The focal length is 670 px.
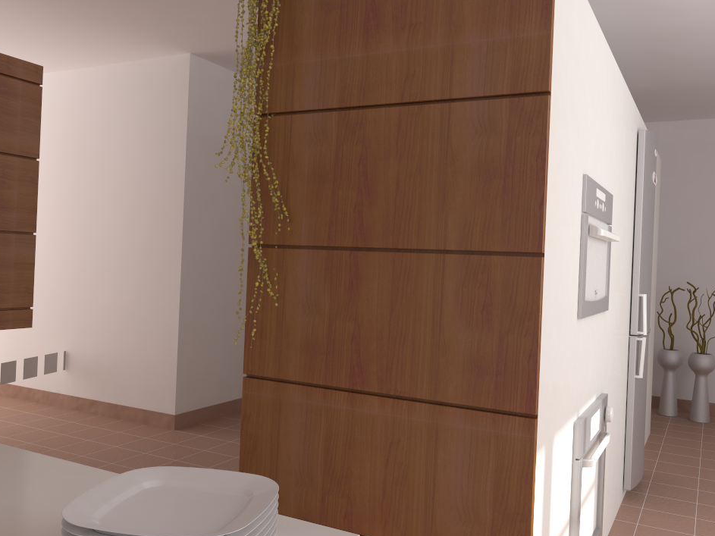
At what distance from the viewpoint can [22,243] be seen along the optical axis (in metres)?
3.04

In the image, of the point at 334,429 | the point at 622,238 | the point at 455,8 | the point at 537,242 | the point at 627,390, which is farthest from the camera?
the point at 627,390

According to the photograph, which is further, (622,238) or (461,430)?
(622,238)

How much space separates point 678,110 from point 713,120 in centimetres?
48

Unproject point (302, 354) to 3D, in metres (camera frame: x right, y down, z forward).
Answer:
(-0.16, 0.25, 1.98)

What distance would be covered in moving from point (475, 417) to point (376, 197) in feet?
2.12

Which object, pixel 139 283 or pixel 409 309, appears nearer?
pixel 409 309

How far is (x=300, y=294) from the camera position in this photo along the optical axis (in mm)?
1981

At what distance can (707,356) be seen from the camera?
17.3 ft

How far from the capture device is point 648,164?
136 inches

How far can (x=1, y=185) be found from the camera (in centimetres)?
294

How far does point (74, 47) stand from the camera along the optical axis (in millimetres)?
4437

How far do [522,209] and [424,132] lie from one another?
1.13 ft

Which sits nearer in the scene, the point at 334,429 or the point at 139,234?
the point at 334,429

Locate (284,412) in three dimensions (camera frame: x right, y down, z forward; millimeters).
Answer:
(-216, 428, 2005)

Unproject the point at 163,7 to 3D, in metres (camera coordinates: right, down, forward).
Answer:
(-1.05, -1.41, 3.65)

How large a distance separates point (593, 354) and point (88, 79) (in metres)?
4.12

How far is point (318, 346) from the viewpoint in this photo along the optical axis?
1.95 metres

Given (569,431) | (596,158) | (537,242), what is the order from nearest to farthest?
(537,242), (569,431), (596,158)

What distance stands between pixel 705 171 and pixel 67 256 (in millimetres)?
5199

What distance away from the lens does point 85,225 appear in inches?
193

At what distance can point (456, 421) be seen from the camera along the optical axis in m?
1.75

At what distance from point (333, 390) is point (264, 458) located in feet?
1.07
